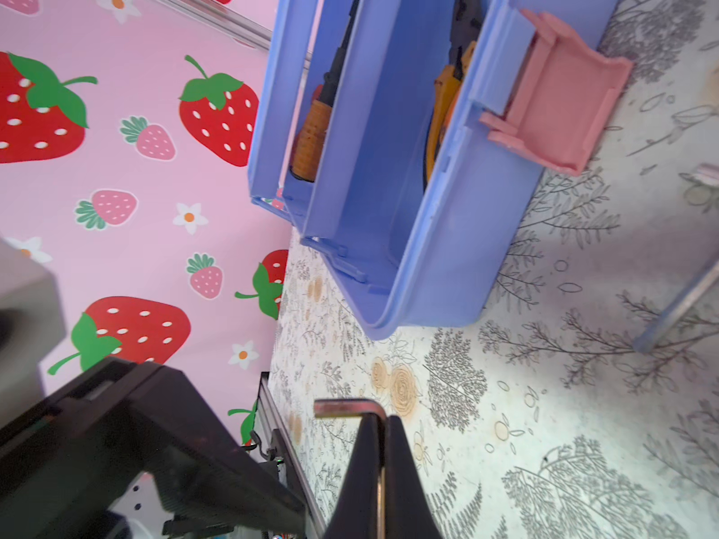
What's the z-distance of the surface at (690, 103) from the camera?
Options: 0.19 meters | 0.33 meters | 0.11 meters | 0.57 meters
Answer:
0.11 meters
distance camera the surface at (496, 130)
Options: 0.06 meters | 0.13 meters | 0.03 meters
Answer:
0.13 meters
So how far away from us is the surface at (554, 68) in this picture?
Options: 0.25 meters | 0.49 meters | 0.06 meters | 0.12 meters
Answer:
0.12 meters
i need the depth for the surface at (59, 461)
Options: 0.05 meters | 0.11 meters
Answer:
0.11 meters
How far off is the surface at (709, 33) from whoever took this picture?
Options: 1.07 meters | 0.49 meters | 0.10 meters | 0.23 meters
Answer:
0.10 meters
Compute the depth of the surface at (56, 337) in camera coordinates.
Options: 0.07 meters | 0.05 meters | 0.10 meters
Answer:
0.10 meters
